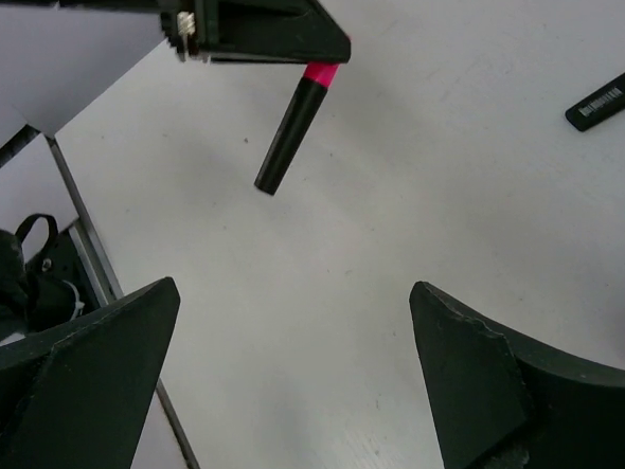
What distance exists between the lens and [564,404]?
0.202 feet

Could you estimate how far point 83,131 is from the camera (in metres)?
0.575

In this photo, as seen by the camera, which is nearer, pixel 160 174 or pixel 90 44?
pixel 160 174

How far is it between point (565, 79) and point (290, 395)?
366 mm

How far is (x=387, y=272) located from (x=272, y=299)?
10.8cm

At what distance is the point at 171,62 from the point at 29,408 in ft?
1.897

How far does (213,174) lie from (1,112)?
365mm

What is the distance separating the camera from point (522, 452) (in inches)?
2.87

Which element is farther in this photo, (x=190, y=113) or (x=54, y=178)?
(x=54, y=178)

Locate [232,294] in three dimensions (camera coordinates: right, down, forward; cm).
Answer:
(-7.7, 5.8, 39.9)

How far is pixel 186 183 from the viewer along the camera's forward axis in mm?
473

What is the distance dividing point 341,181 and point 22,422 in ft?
1.167

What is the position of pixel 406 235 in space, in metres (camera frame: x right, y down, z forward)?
(0.082, 0.001, 0.364)

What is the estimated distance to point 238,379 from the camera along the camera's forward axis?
1.198ft

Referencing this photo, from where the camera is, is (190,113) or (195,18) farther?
(190,113)

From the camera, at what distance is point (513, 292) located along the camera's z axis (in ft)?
1.044

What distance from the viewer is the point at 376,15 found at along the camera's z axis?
472 mm

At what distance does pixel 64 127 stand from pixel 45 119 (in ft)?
0.176

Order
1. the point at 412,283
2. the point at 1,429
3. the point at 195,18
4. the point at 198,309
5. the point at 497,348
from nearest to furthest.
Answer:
the point at 1,429 → the point at 497,348 → the point at 195,18 → the point at 412,283 → the point at 198,309

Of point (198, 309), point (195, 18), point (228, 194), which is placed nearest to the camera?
point (195, 18)

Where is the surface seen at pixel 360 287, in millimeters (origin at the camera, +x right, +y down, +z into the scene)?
(42, 46, 360)

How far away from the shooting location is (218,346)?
0.384m

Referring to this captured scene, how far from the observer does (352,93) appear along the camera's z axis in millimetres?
442
